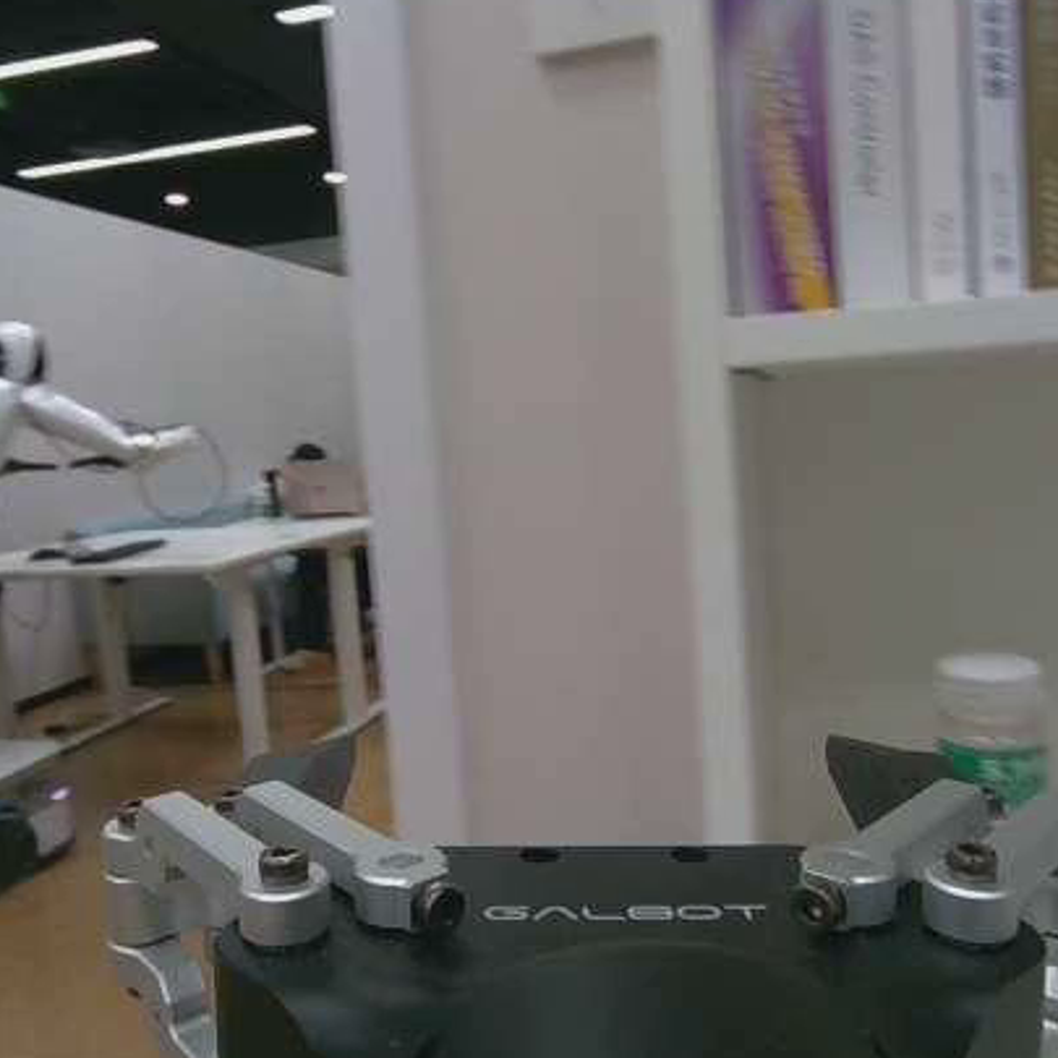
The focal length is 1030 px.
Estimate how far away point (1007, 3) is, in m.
0.40
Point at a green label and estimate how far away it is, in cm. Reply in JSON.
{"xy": [1014, 769], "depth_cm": 39.9}
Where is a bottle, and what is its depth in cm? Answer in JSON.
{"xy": [991, 696], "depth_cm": 39.8}
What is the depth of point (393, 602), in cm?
69.1
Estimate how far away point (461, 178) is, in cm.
65.4
